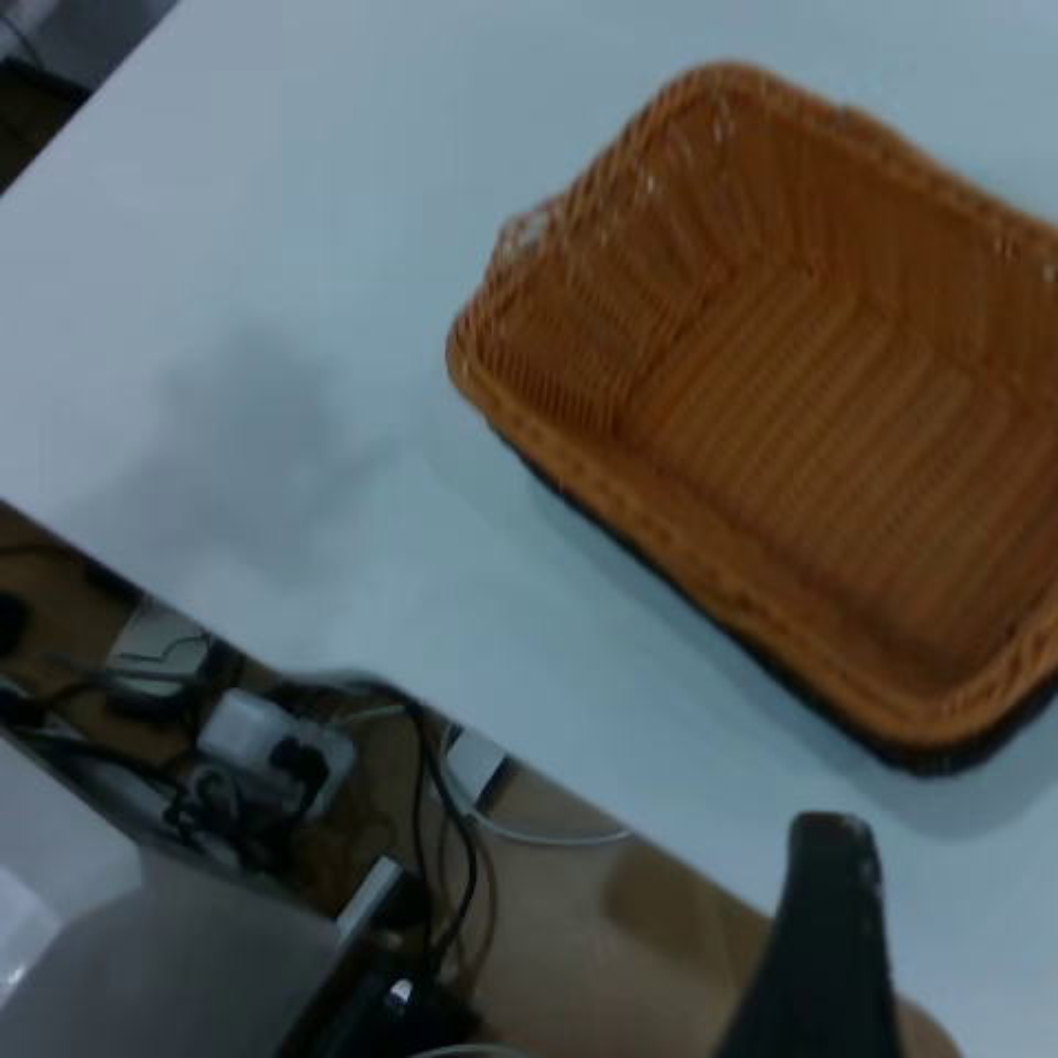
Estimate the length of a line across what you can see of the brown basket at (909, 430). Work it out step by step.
Real size ≈ 19.4 cm
Edge pixels: (682, 590), (1002, 206)
Size in the image = √((1002 − 682)² + (590 − 206)²) = 500 px
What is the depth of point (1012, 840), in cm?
55.6
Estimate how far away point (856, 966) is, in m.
0.097
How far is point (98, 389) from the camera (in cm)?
77.9
